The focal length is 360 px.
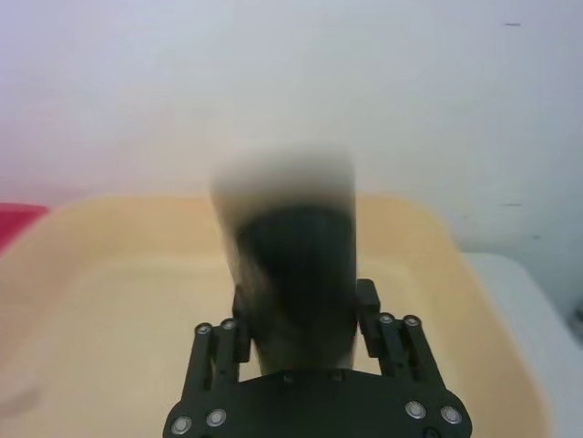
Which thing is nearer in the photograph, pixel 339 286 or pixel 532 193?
pixel 339 286

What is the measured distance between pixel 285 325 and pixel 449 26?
27.5 cm

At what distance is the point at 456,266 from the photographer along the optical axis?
28.3 cm

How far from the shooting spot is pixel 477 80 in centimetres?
30.7

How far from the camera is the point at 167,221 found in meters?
0.352

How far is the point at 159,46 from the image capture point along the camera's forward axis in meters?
0.307

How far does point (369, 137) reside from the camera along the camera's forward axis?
343 mm

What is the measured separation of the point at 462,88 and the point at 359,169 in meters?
0.115

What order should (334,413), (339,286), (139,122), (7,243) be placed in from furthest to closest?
(139,122), (7,243), (339,286), (334,413)

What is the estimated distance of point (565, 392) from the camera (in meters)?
0.264

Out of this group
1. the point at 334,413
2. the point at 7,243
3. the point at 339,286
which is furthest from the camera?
the point at 7,243

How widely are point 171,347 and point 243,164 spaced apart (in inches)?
7.25

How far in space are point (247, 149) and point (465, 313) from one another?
242mm

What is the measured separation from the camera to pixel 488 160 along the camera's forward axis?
13.69 inches

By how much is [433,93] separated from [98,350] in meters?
0.358

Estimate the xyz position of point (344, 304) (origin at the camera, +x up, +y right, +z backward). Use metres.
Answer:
(-0.034, 0.021, -0.144)

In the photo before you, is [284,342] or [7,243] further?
[7,243]

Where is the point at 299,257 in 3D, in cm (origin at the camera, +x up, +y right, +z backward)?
(-1.4, 0.2, -13.1)

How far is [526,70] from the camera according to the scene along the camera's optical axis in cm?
29.9

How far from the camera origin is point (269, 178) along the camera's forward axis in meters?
0.375

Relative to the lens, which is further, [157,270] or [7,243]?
[157,270]

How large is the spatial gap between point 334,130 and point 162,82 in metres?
0.165

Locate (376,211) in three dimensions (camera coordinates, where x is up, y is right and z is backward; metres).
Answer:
(0.007, 0.080, -0.343)
